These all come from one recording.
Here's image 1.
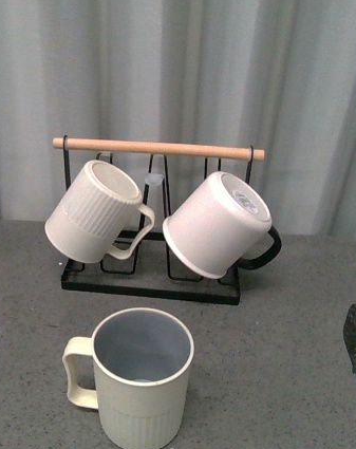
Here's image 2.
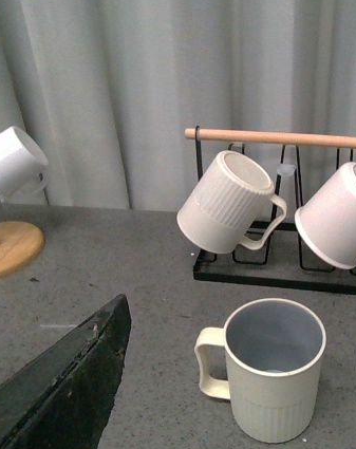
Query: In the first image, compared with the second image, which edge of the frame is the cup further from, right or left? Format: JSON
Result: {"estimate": "right"}
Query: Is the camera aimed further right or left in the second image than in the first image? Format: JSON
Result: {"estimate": "left"}
